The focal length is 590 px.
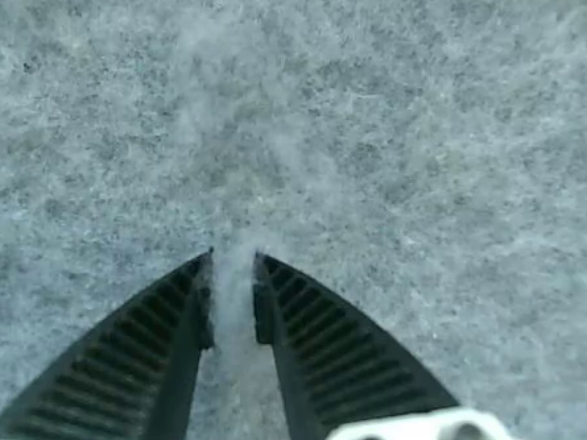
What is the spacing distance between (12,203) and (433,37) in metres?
0.10

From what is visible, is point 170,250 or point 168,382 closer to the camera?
point 168,382

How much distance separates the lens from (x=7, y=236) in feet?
0.45

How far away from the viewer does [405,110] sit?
0.446 ft

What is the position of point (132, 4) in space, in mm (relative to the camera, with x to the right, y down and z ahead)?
(-38, -51, 137)

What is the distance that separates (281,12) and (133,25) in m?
0.04

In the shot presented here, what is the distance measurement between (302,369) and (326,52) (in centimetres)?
7.5

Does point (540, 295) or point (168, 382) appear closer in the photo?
point (168, 382)

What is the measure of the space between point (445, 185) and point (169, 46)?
0.07 meters

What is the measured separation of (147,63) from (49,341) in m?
0.07

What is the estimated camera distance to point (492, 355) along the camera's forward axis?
13.6 cm

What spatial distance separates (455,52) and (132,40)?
75 millimetres

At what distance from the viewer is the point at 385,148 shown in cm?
13.6

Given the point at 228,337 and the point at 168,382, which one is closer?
the point at 168,382

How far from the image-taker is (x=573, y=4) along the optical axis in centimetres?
13.5

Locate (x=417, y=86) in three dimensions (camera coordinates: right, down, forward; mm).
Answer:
(28, -30, 136)

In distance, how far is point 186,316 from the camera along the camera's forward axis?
108 mm

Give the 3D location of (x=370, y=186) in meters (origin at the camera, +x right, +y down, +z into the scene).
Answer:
(0.017, -0.008, 0.136)

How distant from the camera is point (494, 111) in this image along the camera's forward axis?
0.14m

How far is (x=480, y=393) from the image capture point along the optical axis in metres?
0.14

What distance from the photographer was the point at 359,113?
0.14 meters
